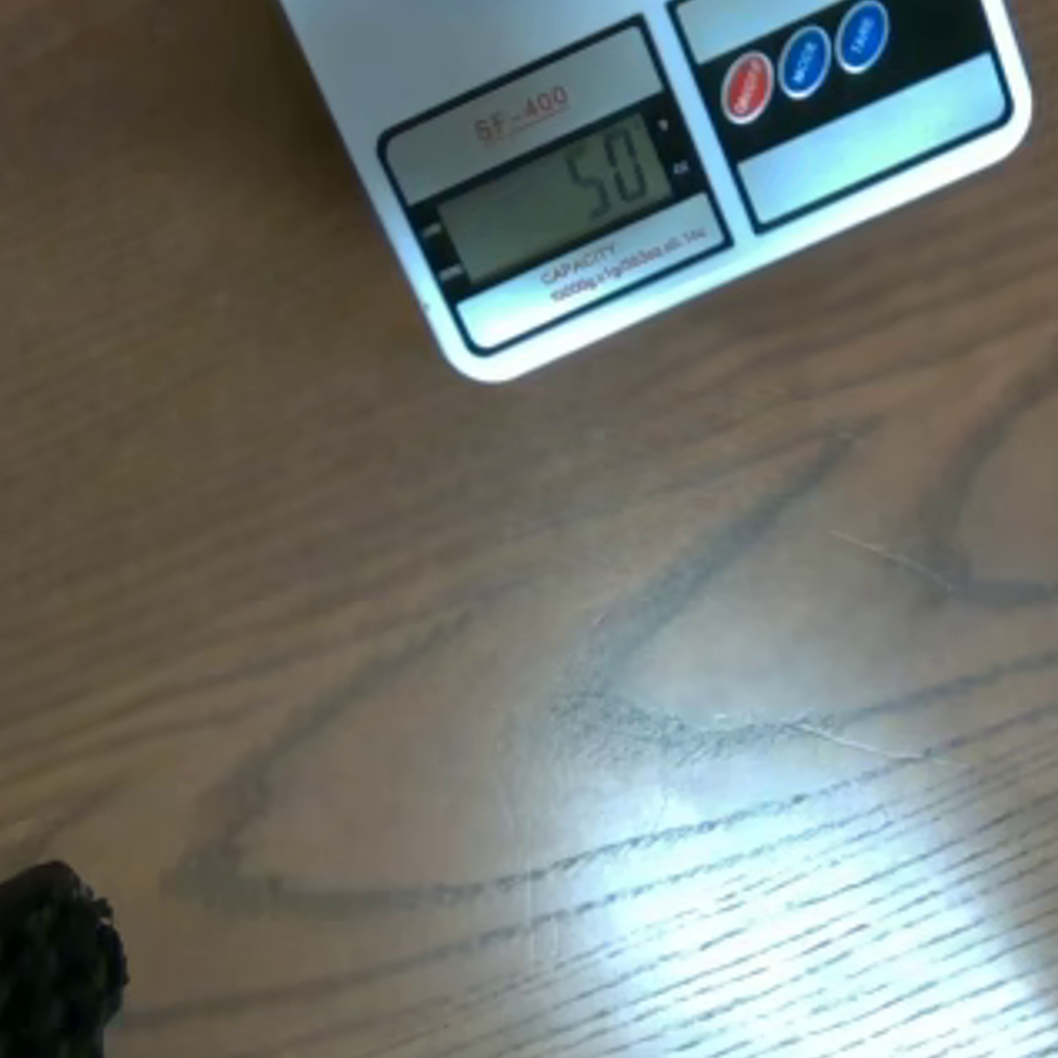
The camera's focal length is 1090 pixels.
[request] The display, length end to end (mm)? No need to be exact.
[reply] 52 mm
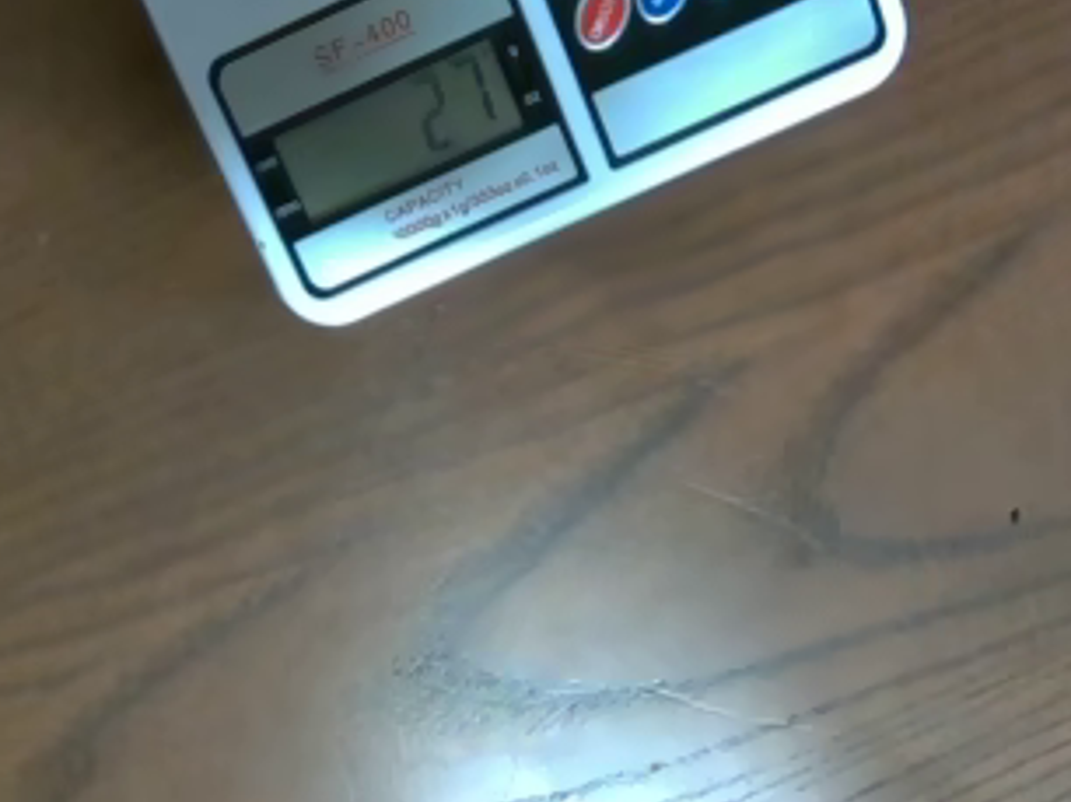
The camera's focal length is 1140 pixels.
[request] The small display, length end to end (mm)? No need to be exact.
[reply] 51 mm
